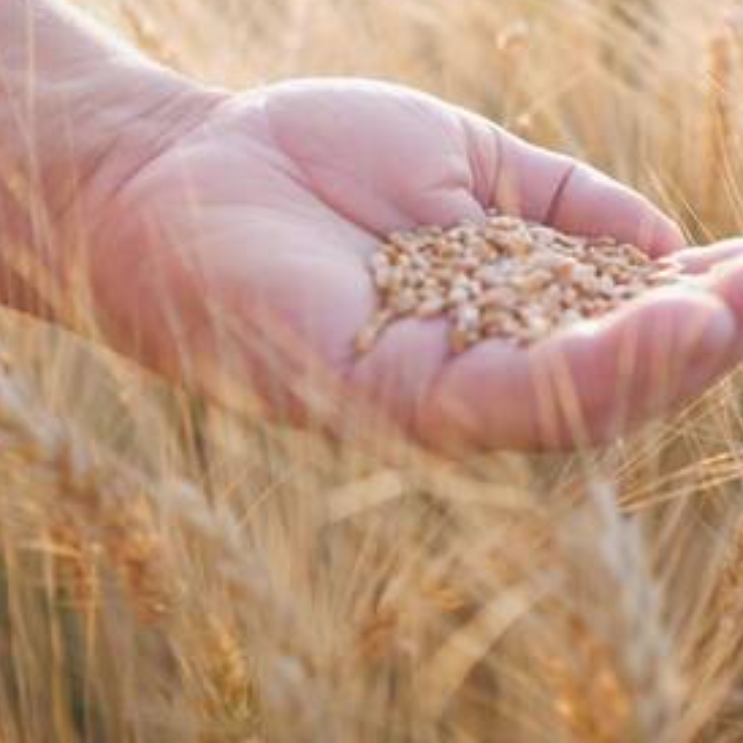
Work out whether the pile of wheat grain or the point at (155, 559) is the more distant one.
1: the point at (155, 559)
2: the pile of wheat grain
2
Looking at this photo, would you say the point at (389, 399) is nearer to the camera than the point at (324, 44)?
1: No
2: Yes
2
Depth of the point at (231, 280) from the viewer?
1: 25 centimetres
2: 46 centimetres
2
